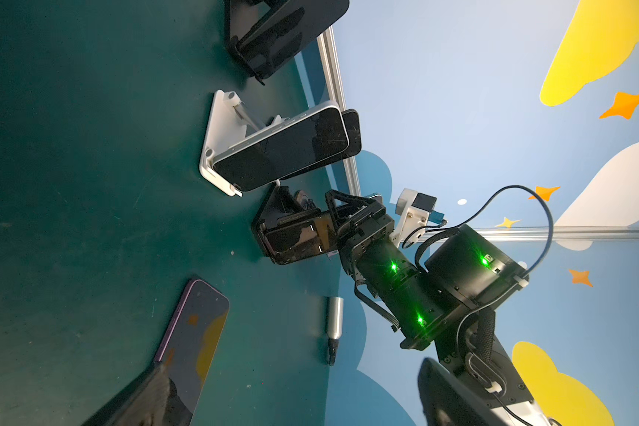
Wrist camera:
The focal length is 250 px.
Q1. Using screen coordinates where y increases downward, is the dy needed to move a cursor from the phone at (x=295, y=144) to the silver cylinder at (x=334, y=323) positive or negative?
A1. positive

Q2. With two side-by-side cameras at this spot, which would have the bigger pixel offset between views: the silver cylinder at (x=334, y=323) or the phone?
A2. the phone

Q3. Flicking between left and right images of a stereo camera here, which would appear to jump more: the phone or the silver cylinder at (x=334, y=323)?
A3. the phone

